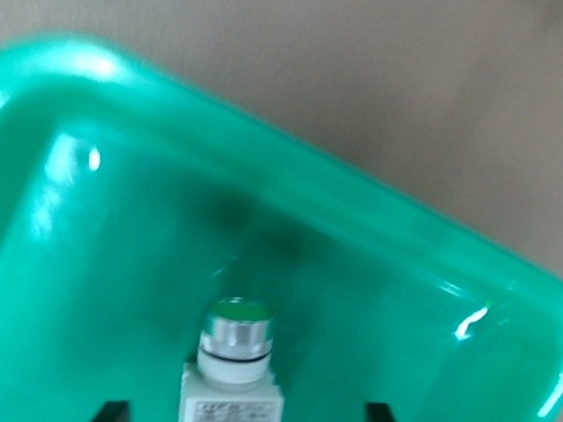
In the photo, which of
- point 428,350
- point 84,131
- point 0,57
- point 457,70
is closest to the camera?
point 0,57

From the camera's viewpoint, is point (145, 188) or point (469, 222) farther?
point (469, 222)

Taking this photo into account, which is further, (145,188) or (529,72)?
(529,72)

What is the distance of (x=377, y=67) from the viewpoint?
201mm

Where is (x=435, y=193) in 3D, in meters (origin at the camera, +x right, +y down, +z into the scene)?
(0.066, -0.007, 0.218)

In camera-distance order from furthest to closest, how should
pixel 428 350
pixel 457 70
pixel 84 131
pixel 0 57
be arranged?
pixel 428 350
pixel 457 70
pixel 84 131
pixel 0 57

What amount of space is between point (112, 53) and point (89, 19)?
3.2 centimetres

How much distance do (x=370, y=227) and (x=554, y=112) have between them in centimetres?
10.6

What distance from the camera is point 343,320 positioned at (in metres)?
0.219

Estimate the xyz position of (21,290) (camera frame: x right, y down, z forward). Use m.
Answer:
(-0.095, 0.029, 0.184)

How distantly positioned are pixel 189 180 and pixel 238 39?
0.177ft

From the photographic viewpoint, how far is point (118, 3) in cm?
17.5

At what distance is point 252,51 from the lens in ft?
0.618

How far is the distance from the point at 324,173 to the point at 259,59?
0.168 feet

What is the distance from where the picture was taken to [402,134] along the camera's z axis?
20.9cm

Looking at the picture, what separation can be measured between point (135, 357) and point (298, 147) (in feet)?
0.348

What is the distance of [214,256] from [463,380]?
0.138 metres

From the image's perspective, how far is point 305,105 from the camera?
0.197m

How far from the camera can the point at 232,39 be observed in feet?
0.610

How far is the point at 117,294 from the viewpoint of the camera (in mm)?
193

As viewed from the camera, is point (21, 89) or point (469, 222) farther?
point (469, 222)

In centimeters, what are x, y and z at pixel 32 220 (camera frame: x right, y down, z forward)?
(-8.9, 0.4, 18.0)

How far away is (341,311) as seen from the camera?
0.218 m
